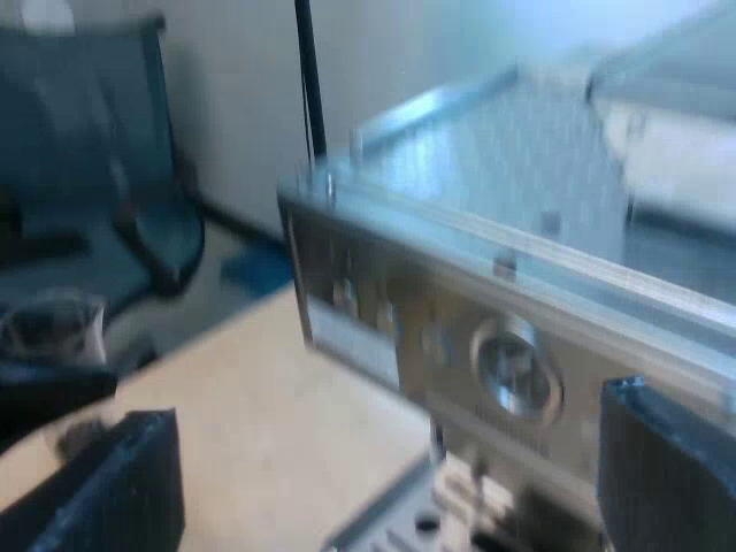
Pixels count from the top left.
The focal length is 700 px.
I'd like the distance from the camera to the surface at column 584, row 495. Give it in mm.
about 289mm
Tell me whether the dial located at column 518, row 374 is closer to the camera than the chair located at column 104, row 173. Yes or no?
yes
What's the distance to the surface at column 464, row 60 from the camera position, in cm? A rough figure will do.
about 135cm
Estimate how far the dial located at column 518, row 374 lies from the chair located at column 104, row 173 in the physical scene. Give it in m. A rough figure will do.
about 1.29m
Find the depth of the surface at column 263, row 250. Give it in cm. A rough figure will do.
about 242cm
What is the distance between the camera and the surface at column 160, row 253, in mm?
about 1280mm
